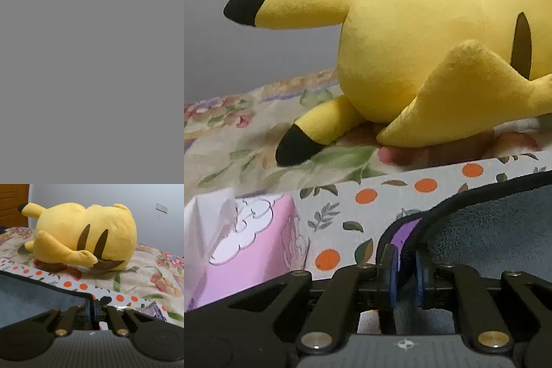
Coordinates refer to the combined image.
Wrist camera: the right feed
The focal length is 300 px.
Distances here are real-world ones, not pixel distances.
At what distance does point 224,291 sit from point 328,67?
4.575ft

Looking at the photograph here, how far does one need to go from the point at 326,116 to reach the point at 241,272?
284 mm

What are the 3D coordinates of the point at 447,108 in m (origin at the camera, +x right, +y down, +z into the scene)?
(0.076, -0.072, 0.275)

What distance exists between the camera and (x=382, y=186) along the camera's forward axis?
0.293 m

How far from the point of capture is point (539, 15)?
0.281m

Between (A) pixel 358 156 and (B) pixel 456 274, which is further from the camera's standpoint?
(A) pixel 358 156

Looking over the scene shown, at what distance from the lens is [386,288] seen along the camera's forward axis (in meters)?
0.097

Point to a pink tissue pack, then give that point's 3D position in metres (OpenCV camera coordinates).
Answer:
(243, 246), at (-0.080, 0.039, 0.177)

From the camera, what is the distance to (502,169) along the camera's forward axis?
0.899ft

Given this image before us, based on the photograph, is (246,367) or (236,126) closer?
(246,367)

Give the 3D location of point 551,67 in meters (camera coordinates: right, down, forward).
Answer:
(0.222, -0.147, 0.300)

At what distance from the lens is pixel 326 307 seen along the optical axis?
0.076 meters

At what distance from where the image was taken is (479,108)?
0.272 metres

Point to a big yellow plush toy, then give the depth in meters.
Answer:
(465,48), 0.226 meters

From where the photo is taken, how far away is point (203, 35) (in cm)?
123.9

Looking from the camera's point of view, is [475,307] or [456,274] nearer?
[475,307]

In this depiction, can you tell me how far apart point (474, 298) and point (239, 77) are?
1613 millimetres

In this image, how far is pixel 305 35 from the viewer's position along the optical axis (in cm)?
128.6

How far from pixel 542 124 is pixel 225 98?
26.49 inches
